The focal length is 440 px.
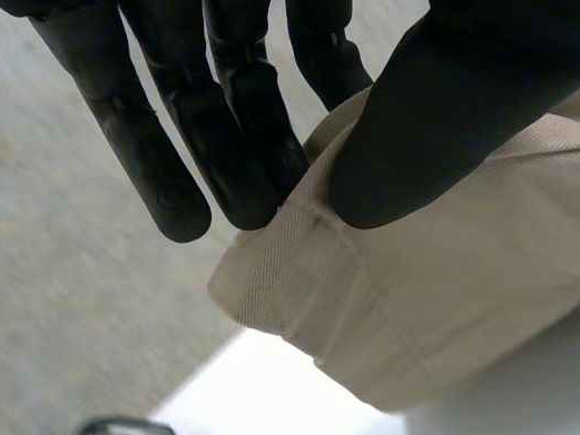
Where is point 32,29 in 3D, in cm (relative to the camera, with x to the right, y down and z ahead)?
(-33.9, -24.8, 59.1)

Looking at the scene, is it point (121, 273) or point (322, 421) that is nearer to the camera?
point (322, 421)

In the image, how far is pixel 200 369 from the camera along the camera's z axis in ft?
2.134

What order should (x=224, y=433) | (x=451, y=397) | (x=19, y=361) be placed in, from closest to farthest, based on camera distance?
(x=451, y=397)
(x=224, y=433)
(x=19, y=361)

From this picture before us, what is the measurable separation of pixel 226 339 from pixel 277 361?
0.198m

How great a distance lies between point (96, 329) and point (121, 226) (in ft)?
0.486

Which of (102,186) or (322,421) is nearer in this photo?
(322,421)

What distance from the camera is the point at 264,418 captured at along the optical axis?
39.5 cm

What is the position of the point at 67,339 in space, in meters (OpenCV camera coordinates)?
(-0.304, 0.168, 0.595)

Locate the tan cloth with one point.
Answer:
(455, 286)

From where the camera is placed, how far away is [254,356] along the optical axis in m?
0.532

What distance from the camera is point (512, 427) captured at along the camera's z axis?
0.772ft

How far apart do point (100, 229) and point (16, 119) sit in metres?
0.177

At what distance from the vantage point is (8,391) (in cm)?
57.2

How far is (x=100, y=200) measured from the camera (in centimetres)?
61.1

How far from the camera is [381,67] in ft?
2.444

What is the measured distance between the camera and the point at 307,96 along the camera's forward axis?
0.702m

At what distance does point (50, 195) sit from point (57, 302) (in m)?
0.145
